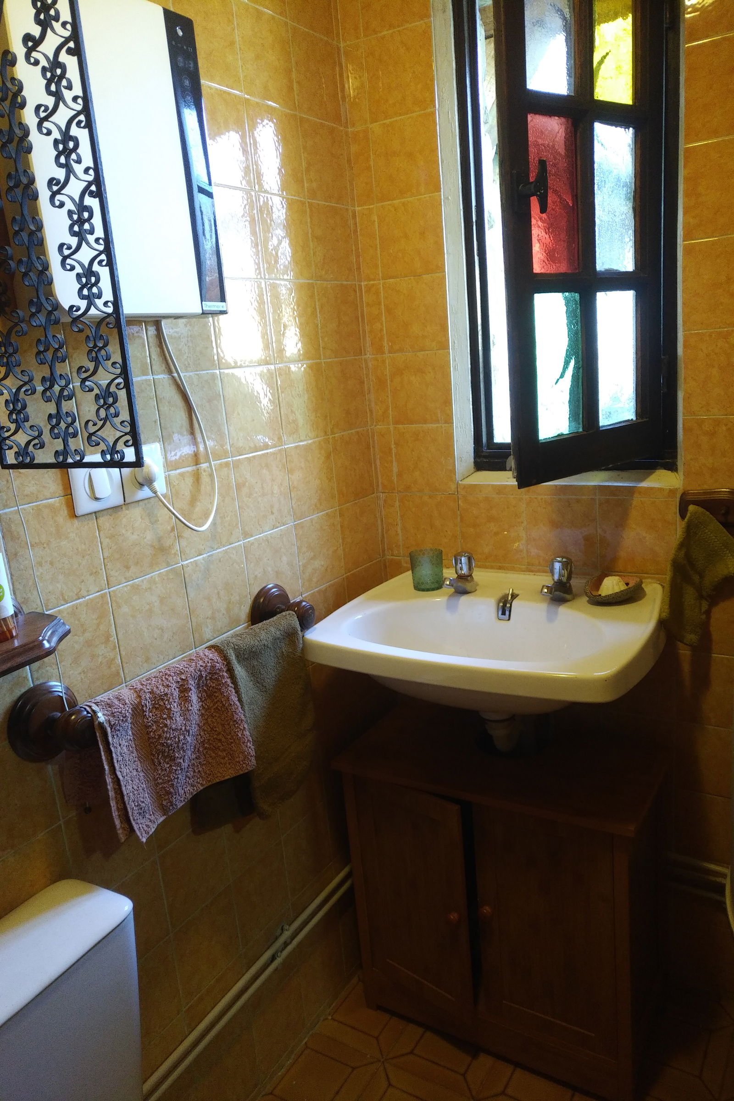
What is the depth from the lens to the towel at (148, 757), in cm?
113.4
